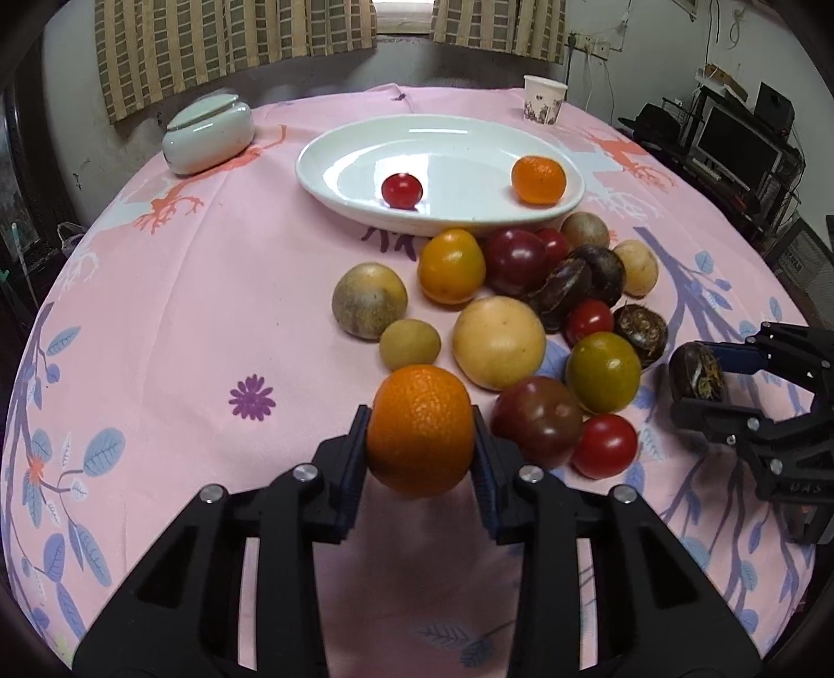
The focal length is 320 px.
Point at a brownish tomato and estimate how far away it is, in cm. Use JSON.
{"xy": [537, 421], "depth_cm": 10.7}
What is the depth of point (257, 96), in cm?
72.6
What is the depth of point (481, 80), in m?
0.85
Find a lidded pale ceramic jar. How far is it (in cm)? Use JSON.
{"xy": [208, 136], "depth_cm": 27.8}
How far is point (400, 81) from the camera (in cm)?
82.1
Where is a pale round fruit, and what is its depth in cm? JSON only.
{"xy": [499, 342], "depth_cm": 13.6}
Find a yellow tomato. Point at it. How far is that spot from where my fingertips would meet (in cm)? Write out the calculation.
Where the fingertips would meet: at (416, 414), depth ≈ 13.1 cm
Yellow tomato: at (452, 266), depth ≈ 16.4 cm
Forward = object depth - fingertip depth = 16.4 - 13.1 = 3.3 cm
Right of the fingertips ≈ 1.8 cm
Down from the fingertips ≈ -6.9 cm
Straight-line distance = sqrt(forward^2 + right^2 + down^2) = sqrt(3.3^2 + 1.8^2 + (-6.9)^2) = 7.9 cm
